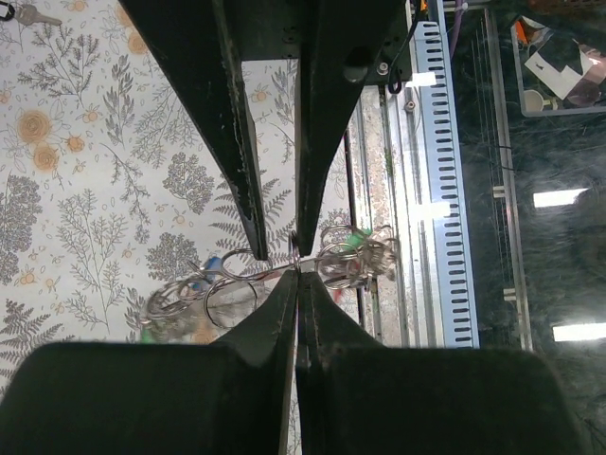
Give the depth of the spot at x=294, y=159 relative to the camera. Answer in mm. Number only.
432
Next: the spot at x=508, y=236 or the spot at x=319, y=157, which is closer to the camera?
spot at x=319, y=157
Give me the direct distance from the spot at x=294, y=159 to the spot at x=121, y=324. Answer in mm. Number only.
275
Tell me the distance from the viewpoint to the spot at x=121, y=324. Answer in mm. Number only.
419
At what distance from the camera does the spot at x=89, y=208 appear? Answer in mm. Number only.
427
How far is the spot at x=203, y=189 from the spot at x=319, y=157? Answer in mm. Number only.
341
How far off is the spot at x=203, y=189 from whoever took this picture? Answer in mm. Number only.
429
